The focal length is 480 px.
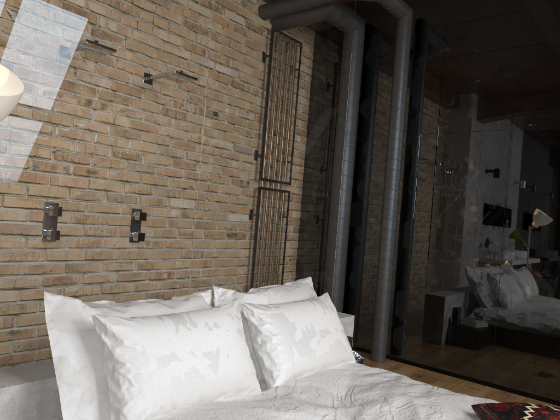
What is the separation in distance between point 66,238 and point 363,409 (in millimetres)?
1452

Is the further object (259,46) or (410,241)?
(410,241)

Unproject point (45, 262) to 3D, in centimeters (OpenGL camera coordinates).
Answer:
(-97, -22, -201)

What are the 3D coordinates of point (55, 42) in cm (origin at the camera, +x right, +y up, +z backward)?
(-92, 69, -200)

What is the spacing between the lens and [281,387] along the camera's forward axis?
86.6 inches

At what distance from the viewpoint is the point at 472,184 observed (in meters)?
3.96

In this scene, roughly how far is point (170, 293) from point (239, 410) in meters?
0.87

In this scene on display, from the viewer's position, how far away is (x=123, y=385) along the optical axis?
167cm

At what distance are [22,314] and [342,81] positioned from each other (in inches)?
105

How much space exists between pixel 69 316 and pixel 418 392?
1.57m

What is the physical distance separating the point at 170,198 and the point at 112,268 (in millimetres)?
461

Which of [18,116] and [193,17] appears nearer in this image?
[18,116]

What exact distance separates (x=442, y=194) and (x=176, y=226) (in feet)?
8.19

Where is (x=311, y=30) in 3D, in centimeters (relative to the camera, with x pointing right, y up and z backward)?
(22, 123, -332)

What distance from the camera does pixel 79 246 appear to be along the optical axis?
2125 mm

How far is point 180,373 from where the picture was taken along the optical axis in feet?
5.89

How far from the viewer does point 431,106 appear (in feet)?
13.9

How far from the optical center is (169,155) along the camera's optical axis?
8.08 ft

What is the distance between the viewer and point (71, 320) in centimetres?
182

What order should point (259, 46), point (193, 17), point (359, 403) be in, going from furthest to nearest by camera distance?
point (259, 46)
point (193, 17)
point (359, 403)

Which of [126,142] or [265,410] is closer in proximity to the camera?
[265,410]

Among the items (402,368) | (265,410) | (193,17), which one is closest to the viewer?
(265,410)

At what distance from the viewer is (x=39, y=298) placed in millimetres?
2003
